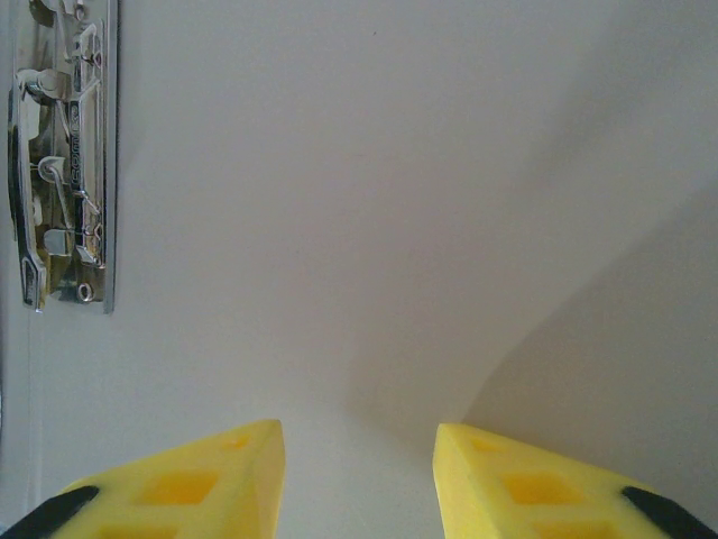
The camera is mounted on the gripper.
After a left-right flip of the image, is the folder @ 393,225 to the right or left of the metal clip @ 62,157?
Left.
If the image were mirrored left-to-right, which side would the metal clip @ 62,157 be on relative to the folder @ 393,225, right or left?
Right.
